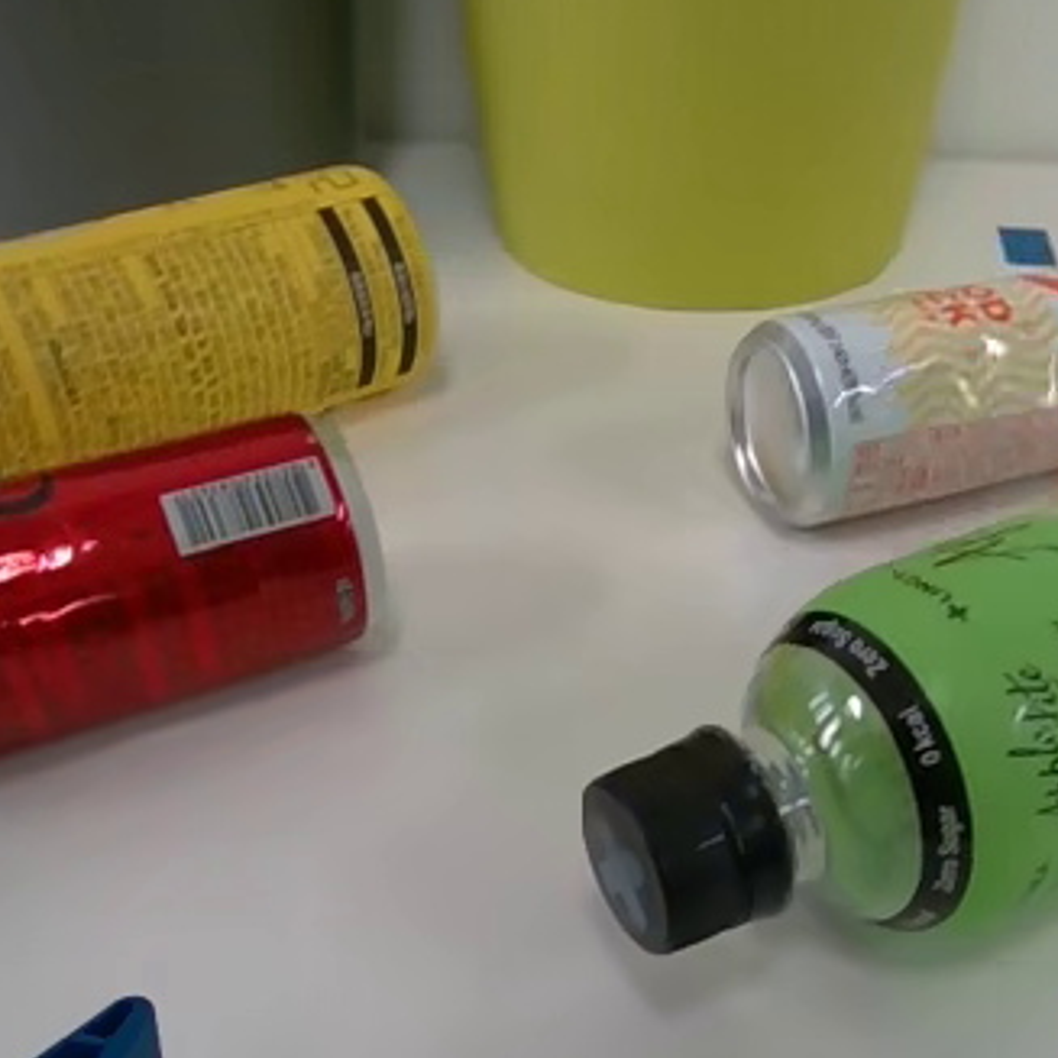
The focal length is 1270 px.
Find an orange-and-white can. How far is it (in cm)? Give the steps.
Position in the image: (959, 386)
Edge pixels: (971, 285), (1009, 476)
Size in pixels = sqrt((1009 - 971)^2 + (476 - 285)^2) = 195 px
True size ≈ 4.9 cm
Distance = focal length * true size / size in pixels = 1270 * 4.9 / 195 = 31.9 cm
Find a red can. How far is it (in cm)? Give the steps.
Position in the image: (27, 609)
Edge pixels: (74, 469), (132, 711)
Size in pixels = sqrt((132 - 74)^2 + (711 - 469)^2) = 249 px
True size ≈ 4.9 cm
Distance = focal length * true size / size in pixels = 1270 * 4.9 / 249 = 25.0 cm
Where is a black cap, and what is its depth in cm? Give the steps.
Position in the image: (690, 839)
Edge pixels: (651, 754), (722, 931)
Size in pixels = sqrt((722 - 651)^2 + (931 - 754)^2) = 191 px
True size ≈ 2.9 cm
Distance = focal length * true size / size in pixels = 1270 * 2.9 / 191 = 19.3 cm
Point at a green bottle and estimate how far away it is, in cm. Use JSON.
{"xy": [972, 732], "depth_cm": 19.1}
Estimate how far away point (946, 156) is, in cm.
57.0
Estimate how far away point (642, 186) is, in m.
0.41
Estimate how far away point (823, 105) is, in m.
0.40
